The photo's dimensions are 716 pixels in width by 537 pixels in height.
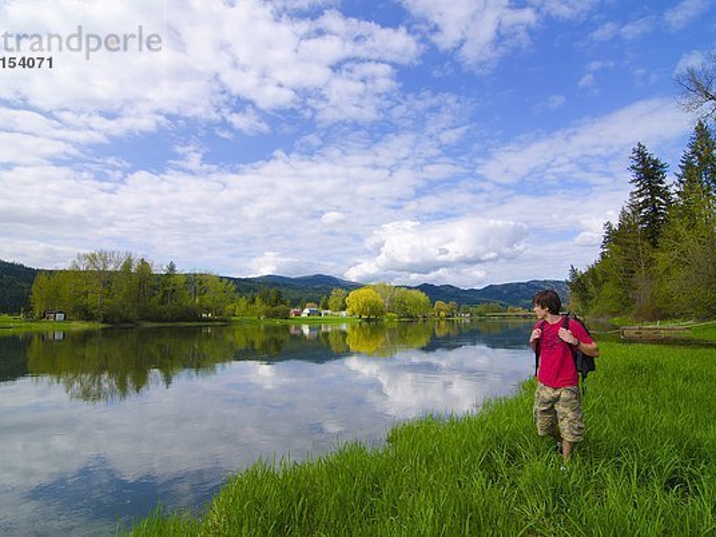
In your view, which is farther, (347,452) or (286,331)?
(286,331)

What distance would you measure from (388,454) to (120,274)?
81437mm

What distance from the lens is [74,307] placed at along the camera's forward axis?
75.2 meters

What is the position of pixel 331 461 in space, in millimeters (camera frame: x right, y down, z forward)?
(-377, 2818, 6635)

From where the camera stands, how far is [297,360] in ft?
92.7

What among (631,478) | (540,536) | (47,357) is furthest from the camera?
(47,357)

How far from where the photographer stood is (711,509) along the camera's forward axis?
13.8ft

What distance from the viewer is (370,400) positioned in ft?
49.3

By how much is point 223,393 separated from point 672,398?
14004 mm

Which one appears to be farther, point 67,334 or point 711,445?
point 67,334

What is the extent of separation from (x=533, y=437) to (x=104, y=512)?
21.7ft

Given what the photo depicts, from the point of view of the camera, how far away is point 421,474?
5.60m

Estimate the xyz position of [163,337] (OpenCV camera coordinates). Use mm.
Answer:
(-21352, 7595, 50390)

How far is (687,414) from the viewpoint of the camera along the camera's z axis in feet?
24.9

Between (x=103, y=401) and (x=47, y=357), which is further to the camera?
(x=47, y=357)

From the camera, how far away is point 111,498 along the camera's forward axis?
297 inches

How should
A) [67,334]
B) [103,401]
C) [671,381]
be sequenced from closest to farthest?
[671,381], [103,401], [67,334]

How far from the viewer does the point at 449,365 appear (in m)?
24.2

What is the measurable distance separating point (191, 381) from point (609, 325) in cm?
4688

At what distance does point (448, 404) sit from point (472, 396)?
159 centimetres

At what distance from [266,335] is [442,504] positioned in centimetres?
5283

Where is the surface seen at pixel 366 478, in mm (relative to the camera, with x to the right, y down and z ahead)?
(113, 2673, 5767)

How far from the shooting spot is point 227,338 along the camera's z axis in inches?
1937
